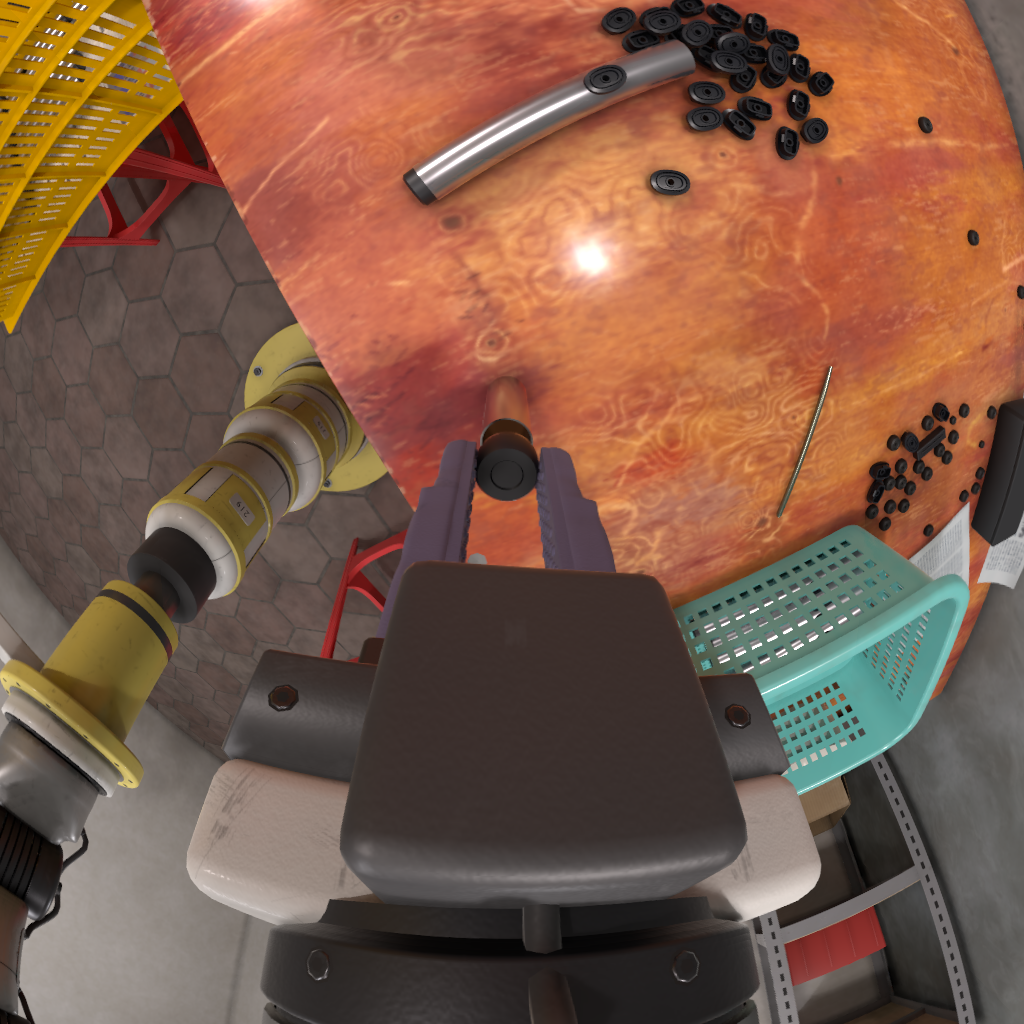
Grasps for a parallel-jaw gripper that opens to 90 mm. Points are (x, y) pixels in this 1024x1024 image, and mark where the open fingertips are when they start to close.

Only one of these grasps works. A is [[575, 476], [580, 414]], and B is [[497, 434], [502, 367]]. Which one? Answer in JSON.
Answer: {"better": "B", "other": "misses"}

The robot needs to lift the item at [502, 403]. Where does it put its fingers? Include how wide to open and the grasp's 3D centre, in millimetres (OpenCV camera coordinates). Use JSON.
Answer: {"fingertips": [[504, 430], [512, 372]], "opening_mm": 30, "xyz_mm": [-2, -53, 211]}

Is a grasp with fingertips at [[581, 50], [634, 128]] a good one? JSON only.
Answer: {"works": true}

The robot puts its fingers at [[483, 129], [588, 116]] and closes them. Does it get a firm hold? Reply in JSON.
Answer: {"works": false, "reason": "too_narrow"}

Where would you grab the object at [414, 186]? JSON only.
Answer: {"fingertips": [[527, 83], [575, 146]]}

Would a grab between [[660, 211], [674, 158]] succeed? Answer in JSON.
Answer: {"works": true}

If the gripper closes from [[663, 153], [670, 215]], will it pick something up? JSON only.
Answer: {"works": true}

